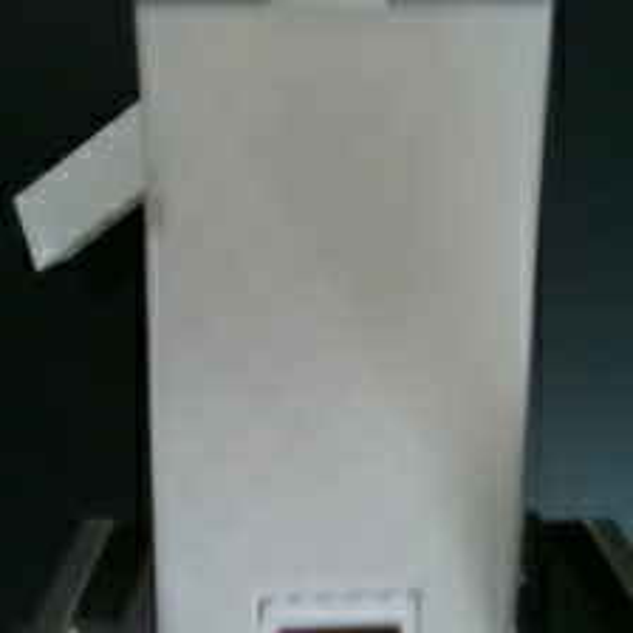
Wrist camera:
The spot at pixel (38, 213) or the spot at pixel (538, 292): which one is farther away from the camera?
the spot at pixel (538, 292)
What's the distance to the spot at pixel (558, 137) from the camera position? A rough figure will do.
225 millimeters
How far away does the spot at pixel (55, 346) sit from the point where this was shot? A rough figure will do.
234 millimeters
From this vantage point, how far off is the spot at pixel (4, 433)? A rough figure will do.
239 millimeters
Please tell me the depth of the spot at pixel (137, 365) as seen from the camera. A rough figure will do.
236 millimeters
